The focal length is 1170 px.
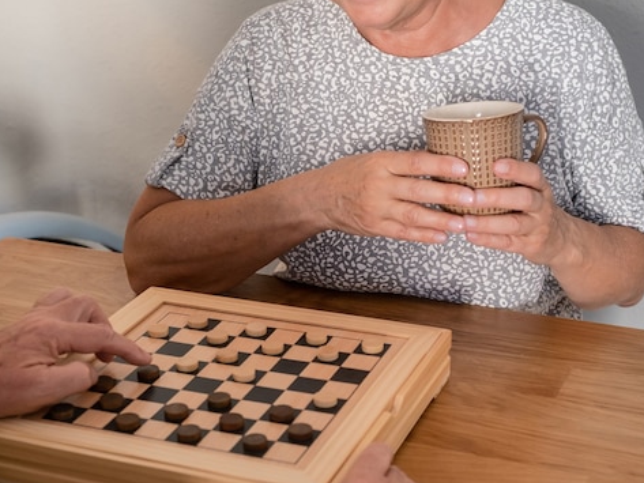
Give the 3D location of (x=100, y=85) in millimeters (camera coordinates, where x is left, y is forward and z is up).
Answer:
(486, 2574, 343)

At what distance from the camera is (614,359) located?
1.48m

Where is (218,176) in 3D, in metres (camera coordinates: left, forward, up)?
(0.16, 1.86, 0.10)

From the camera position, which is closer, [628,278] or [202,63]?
[628,278]

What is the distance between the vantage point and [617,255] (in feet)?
5.57

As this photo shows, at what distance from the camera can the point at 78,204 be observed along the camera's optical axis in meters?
2.72

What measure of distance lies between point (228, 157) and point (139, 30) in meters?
0.74

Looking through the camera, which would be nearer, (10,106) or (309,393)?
(309,393)

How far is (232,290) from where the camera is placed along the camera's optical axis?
175 cm

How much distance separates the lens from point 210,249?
67.0 inches

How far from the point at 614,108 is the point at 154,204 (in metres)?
0.73

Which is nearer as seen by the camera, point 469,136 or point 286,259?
point 469,136

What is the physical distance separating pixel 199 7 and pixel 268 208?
88cm

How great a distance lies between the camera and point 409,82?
70.7 inches

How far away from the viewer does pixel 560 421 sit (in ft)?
4.39

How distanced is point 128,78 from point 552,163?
110 cm

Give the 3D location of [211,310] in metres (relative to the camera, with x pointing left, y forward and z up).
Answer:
(0.14, 1.54, -0.09)

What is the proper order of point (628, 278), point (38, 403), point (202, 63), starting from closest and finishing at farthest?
point (38, 403) → point (628, 278) → point (202, 63)

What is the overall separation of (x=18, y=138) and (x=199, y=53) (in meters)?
0.54

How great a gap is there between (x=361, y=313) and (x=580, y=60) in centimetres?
52

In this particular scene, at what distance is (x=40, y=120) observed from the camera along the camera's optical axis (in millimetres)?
2672

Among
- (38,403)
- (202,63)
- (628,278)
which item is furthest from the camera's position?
(202,63)

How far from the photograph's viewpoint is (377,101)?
1815mm
